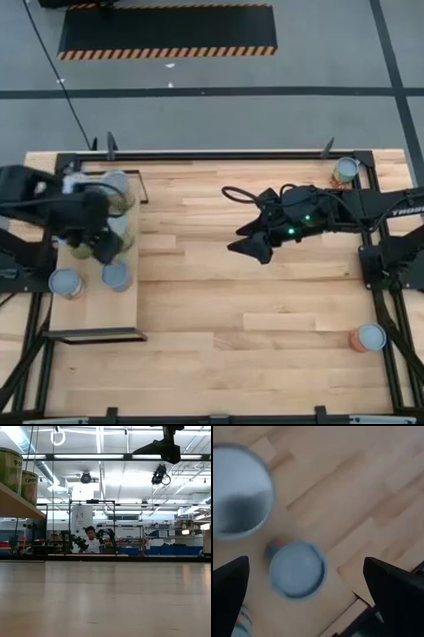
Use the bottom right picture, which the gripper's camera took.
Prompt: I'm about to grab the smaller can near 297,568. How wide is it?
Options: 0.03 m | 0.06 m | 0.02 m | 0.11 m
Response: 0.06 m

Prompt: depth of the smaller can near 297,568
Options: 0.03 m | 0.20 m | 0.06 m | 0.11 m
Response: 0.20 m

